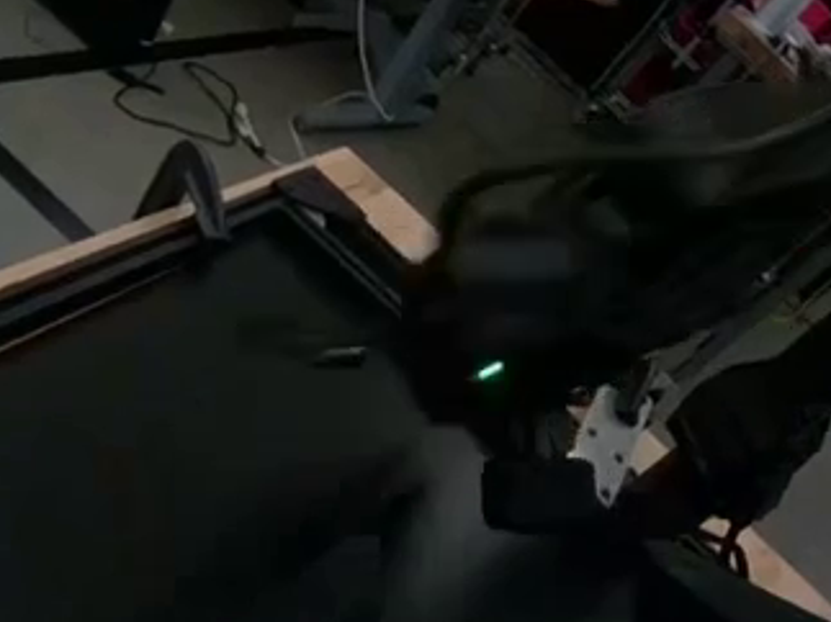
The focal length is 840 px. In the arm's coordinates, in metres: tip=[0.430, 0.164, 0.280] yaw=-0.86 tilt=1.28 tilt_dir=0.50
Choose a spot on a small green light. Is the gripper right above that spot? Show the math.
Small green light: pixel (490, 371)
Going straight down, the gripper lands: below the picture
Error right in the picture ≈ 0.087 m
Error up in the picture ≈ 0.218 m
Picture right, in the arm's axes = (cos(yaw), sin(yaw)) = (cos(-0.86), sin(-0.86)) = (0.652, -0.758)
Picture up, in the arm's axes = (-sin(yaw), cos(yaw)) = (0.758, 0.652)
Move = error right × picture right + error up × picture up = 0.087 × (0.652, -0.758) + 0.218 × (0.758, 0.652) = (0.222, 0.076) m
New position = tip + move = (0.430, 0.164) + (0.222, 0.076) = (0.652, 0.240) m
Distance to move = √(0.222² + 0.076²) = 0.235 m
Lined up (within 0.02 m)? 0.235 ≥ 0.02, so no
